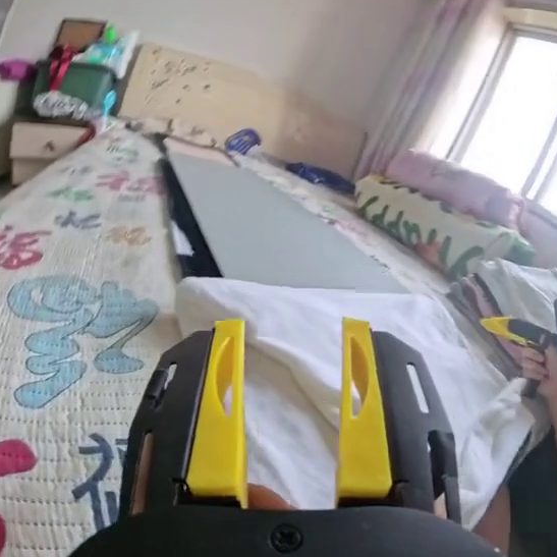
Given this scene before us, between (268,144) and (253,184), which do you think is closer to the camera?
(253,184)

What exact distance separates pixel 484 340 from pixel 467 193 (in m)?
0.870

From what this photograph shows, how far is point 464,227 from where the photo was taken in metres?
1.102

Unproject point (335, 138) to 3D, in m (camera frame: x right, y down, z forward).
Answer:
(0.520, -1.333, 2.541)

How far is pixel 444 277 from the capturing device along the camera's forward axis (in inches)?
44.49

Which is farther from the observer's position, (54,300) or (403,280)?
(403,280)

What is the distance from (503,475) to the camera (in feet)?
0.745

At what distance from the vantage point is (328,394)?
0.241 m

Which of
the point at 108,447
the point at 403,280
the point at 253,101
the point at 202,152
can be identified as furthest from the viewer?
the point at 253,101

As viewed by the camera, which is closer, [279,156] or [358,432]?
[358,432]

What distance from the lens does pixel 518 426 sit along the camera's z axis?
328 mm

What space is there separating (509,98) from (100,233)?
9.442ft

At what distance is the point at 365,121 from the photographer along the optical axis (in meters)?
2.563

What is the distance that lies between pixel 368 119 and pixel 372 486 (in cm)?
310.5

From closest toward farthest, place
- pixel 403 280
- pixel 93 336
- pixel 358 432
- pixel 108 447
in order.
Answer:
1. pixel 358 432
2. pixel 108 447
3. pixel 93 336
4. pixel 403 280

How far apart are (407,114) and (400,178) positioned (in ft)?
2.931

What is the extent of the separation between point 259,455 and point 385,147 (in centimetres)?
253.7

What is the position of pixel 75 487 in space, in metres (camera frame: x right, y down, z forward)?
(-0.137, 0.130, 0.127)

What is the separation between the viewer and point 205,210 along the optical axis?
0.636m

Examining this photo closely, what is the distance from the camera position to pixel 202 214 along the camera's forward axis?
0.601 m

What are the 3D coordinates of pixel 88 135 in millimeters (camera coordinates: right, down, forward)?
(-1060, -822, 1315)

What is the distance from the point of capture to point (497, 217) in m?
1.085

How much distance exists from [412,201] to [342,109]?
1593mm
